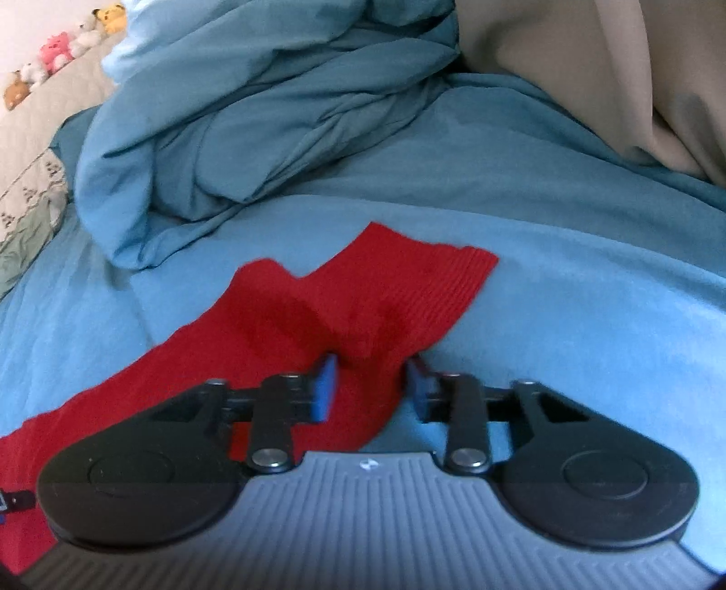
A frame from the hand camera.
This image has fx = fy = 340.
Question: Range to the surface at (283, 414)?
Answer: 7.6 centimeters

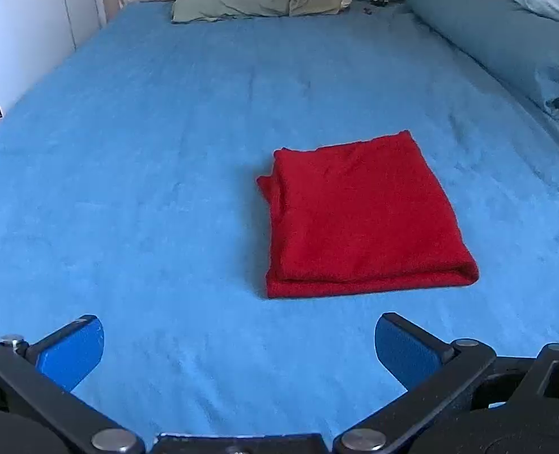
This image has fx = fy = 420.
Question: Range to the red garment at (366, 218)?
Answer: 48.0 centimeters

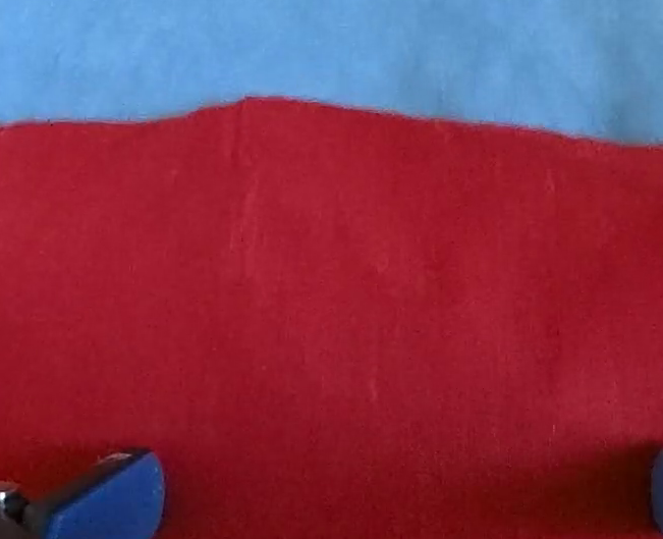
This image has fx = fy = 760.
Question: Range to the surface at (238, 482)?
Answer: 14.3 centimeters

